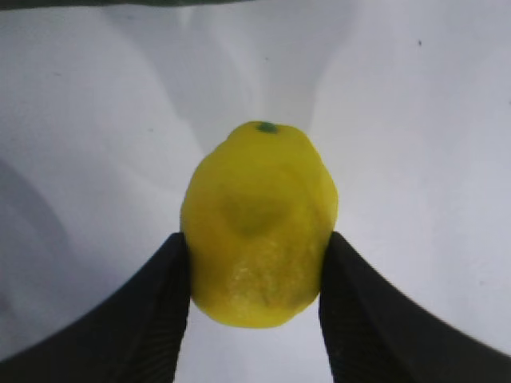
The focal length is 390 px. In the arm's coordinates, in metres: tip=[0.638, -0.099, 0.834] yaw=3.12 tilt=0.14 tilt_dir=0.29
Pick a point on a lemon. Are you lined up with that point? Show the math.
Lemon: at (257, 227)
Where the gripper would land: (253, 259)
Gap right in the picture ≈ 0.003 m
Gap up in the picture ≈ 0.020 m
Picture right, in the arm's axes = (cos(yaw), sin(yaw)) = (cos(3.12), sin(3.12)) = (-1.000, 0.022)
Picture up, in the arm's axes = (-sin(yaw), cos(yaw)) = (-0.022, -1.000)
Move = gap right * picture right + gap up * picture up = 0.003 * (-1.000, 0.022) + 0.020 * (-0.022, -1.000) = (-0.003, -0.020) m
Goal = tip + move = (0.638, -0.099) + (-0.003, -0.020) = (0.635, -0.119) m
Distance to move = sqrt((-0.003)^2 + (-0.020)^2) = 0.02022 m
Lined up (within 0.02 m)? 0.02022 >= 0.02, so no
